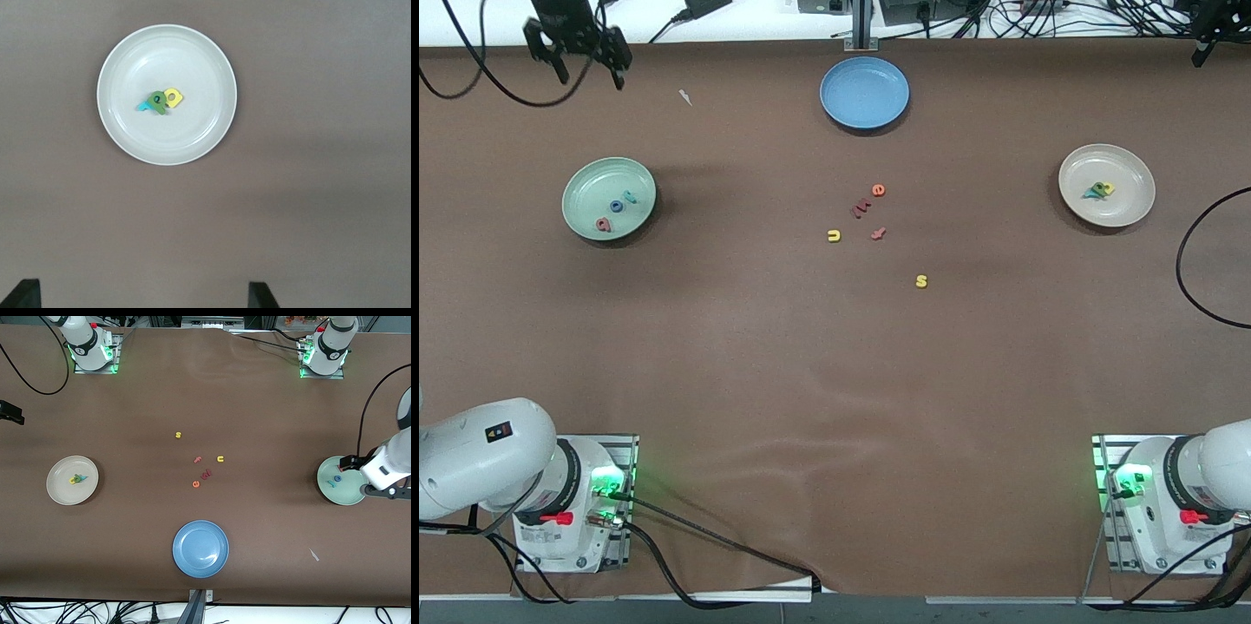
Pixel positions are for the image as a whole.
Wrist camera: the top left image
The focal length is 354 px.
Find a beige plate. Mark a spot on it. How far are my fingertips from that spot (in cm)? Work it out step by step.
Where the fingertips would meet: pixel (147, 289), depth ≈ 16.4 cm
Beige plate: pixel (141, 58), depth ≈ 50.5 cm
Ahead = object depth − fingertip depth = 50.5 − 16.4 = 34.1 cm
Right of the fingertips ≈ -3.1 cm
Down from the fingertips ≈ -20.6 cm
Straight-line distance = √(ahead² + right² + down²) = √(34.1² + (-3.1)² + (-20.6)²) = 40.0 cm
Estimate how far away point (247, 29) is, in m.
0.497
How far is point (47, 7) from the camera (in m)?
0.492
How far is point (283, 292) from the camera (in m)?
0.613
